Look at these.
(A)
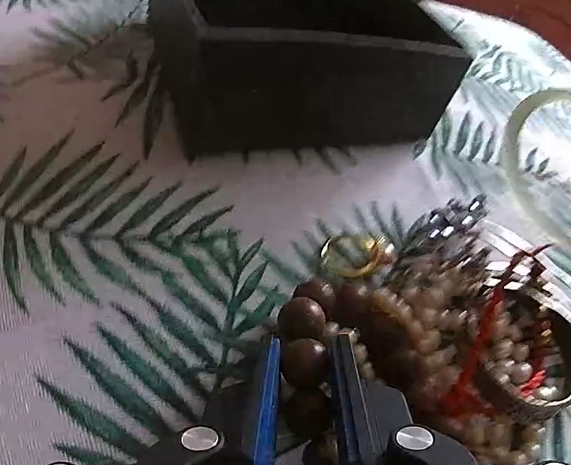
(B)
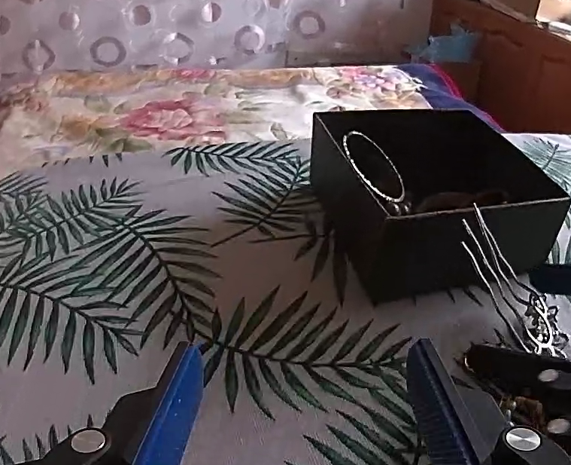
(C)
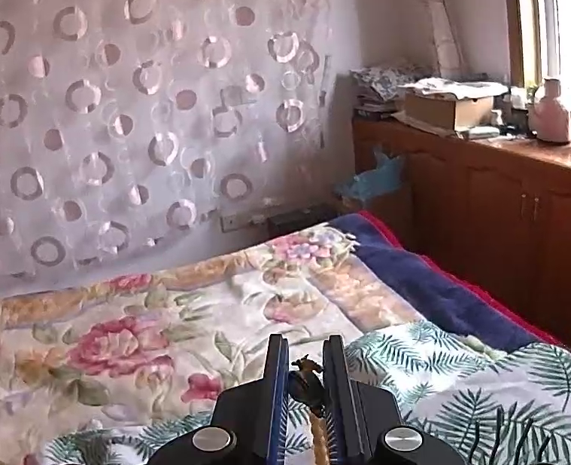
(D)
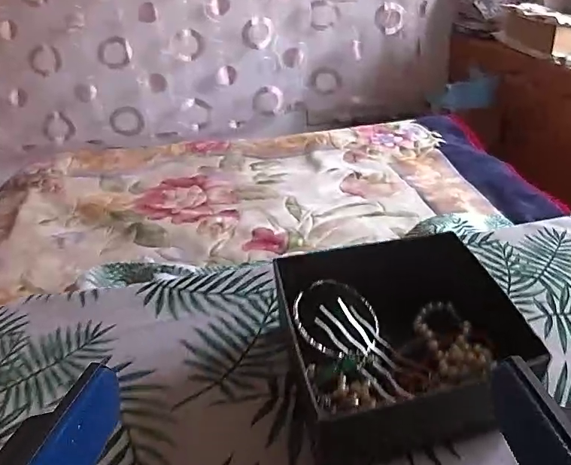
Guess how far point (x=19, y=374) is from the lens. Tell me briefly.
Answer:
It's about 289 millimetres away.
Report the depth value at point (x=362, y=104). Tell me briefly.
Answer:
Close to 2168 millimetres.
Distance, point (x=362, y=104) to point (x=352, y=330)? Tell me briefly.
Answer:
The distance is about 2037 millimetres.
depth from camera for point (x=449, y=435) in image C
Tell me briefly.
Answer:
About 406 millimetres.
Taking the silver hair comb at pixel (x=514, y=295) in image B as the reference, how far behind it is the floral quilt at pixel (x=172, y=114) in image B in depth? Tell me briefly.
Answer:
Around 905 millimetres, I think.
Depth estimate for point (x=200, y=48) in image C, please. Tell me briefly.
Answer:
The camera is 1921 millimetres from point (x=200, y=48) in image C.
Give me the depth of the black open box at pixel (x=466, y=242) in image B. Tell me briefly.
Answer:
It's about 233 millimetres away.
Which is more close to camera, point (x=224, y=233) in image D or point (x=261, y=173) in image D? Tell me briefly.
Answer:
I'd say point (x=224, y=233) in image D.
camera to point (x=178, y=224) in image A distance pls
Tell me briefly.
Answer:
That's 163 millimetres.
